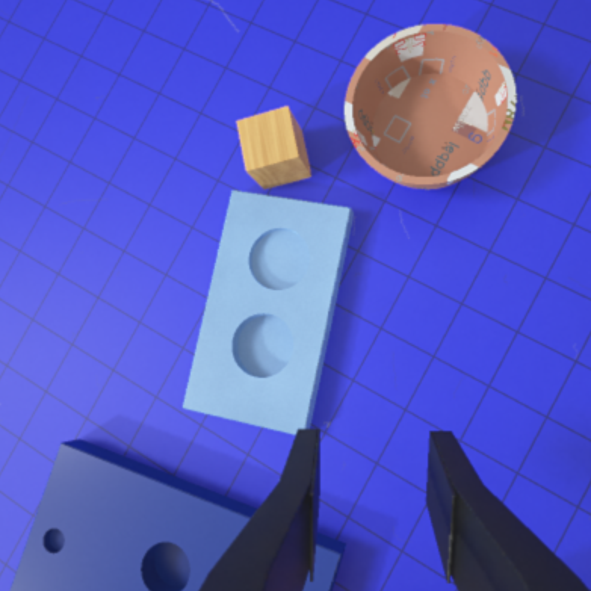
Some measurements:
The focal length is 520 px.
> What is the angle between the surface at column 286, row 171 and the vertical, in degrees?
around 0°
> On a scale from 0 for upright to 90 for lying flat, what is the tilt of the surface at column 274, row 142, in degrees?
around 90°
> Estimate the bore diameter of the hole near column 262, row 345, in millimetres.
around 29 mm
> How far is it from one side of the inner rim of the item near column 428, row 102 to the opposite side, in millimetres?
around 64 mm
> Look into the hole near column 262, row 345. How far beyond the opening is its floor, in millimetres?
around 7 mm
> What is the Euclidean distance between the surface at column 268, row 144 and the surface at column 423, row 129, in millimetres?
around 71 mm
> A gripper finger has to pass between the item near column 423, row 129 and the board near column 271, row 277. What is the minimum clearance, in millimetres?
around 20 mm
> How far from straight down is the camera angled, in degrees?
around 17°
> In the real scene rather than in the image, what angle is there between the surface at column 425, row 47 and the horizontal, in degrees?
around 76°
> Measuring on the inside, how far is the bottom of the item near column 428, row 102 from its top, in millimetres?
around 23 mm
